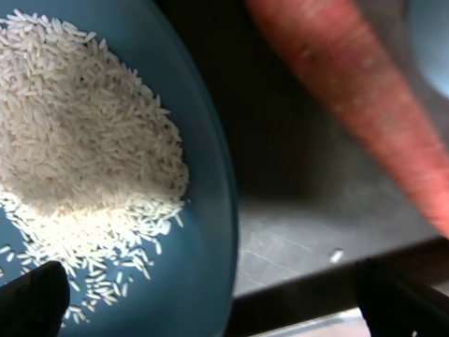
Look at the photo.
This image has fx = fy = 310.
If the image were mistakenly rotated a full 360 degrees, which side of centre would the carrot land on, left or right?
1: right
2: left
1: right
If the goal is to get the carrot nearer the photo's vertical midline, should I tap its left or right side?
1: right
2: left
1: right
